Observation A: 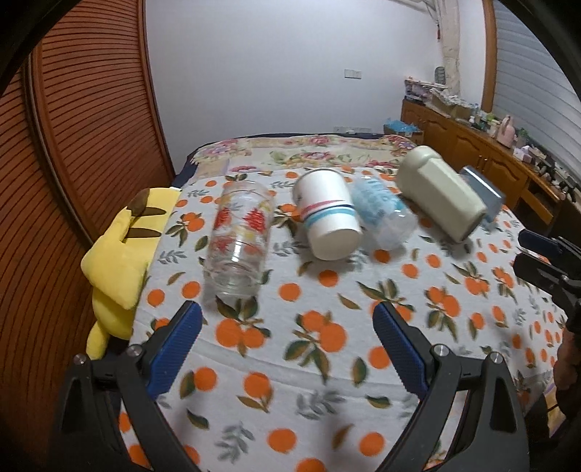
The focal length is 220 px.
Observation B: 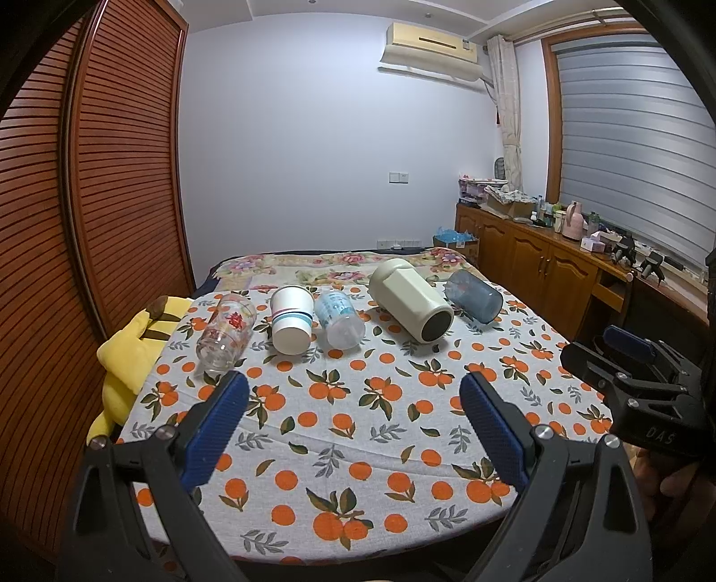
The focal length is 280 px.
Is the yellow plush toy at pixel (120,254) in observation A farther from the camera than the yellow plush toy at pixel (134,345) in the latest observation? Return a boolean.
False
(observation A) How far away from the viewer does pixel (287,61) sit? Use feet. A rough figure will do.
5 feet.
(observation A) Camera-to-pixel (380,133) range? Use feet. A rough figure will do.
7 feet.
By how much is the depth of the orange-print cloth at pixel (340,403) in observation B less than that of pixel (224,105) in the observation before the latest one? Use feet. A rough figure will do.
5 feet.
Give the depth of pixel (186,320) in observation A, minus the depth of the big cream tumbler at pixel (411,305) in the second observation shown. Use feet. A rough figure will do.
-1 foot.
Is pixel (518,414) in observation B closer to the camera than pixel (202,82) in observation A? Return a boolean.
True
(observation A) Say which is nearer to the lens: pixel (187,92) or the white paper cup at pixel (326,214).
The white paper cup at pixel (326,214).
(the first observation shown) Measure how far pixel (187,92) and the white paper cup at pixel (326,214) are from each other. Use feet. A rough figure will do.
7 feet.
